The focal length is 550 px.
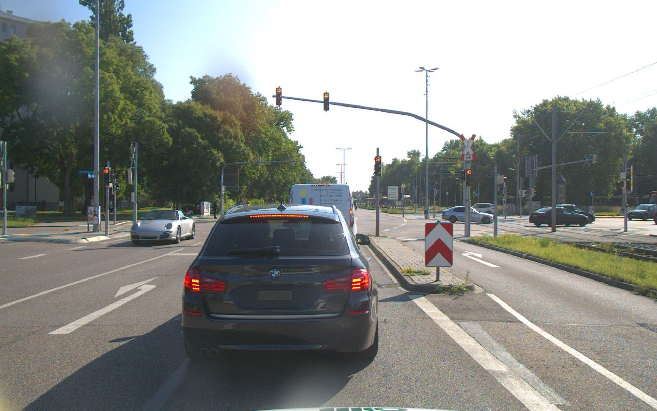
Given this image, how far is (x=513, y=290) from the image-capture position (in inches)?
379

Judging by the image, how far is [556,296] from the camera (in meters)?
9.27

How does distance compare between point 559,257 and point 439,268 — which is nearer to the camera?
point 439,268

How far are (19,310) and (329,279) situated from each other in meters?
5.86

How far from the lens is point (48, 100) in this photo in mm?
46272

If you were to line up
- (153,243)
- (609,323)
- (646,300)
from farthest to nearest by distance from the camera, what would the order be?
(153,243)
(646,300)
(609,323)

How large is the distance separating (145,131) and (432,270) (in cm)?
4597

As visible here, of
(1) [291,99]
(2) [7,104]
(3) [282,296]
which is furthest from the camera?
(2) [7,104]

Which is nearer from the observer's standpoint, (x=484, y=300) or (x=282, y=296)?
(x=282, y=296)

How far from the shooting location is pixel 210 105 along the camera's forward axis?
215 ft

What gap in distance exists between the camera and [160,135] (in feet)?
171

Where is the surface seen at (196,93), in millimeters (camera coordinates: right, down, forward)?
(-16642, -12578, 67212)

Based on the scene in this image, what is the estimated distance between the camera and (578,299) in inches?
356

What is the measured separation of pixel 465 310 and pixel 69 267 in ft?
33.9

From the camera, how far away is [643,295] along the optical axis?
9779 millimetres

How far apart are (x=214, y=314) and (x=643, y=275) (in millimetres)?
10142

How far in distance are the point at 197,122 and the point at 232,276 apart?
179 ft

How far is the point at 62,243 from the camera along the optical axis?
73.5 feet

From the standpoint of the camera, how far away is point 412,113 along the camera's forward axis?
27041mm

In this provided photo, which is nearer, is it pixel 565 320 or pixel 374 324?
pixel 374 324

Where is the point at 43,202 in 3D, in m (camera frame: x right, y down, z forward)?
(-37.25, -0.01, 71.02)

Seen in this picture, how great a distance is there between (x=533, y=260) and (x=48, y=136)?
52.0m

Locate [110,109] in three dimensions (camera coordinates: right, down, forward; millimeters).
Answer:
(-19332, -7650, 47679)
